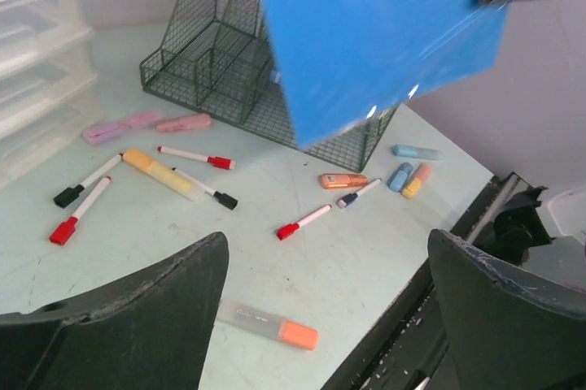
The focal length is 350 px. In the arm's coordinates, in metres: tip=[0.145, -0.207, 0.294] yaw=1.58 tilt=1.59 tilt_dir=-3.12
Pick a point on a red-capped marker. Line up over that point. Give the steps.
Red-capped marker: at (288, 229)
Where the gripper would land: (236, 389)
Gap right in the image ≈ 0.036 m
Gap up in the image ≈ 0.201 m
Image right, in the arm's axes = (cos(yaw), sin(yaw)) = (cos(1.58), sin(1.58)) = (-0.009, 1.000)
Image up, in the arm's axes = (-sin(yaw), cos(yaw)) = (-1.000, -0.009)
Move = gap right * image right + gap up * image up = 0.036 * (-0.009, 1.000) + 0.201 * (-1.000, -0.009) = (-0.201, 0.034) m
Target = tip + move = (0.145, -0.207) + (-0.201, 0.034) = (-0.056, -0.173) m
Length of the move = sqrt((-0.201)^2 + 0.034^2) = 0.204 m
Already lined up (within 0.02 m)? 0.204 >= 0.02, so no
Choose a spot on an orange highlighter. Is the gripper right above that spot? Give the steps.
Orange highlighter: at (334, 180)
Where the gripper would land: (236, 389)
Gap right in the image ≈ 0.104 m
Gap up in the image ≈ 0.313 m
Image right, in the arm's axes = (cos(yaw), sin(yaw)) = (cos(1.58), sin(1.58)) = (-0.009, 1.000)
Image up, in the arm's axes = (-sin(yaw), cos(yaw)) = (-1.000, -0.009)
Move = gap right * image right + gap up * image up = 0.104 * (-0.009, 1.000) + 0.313 * (-1.000, -0.009) = (-0.314, 0.101) m
Target = tip + move = (0.145, -0.207) + (-0.314, 0.101) = (-0.169, -0.106) m
Length of the move = sqrt((-0.314)^2 + 0.101^2) = 0.330 m
Lined up (within 0.02 m)? 0.330 >= 0.02, so no
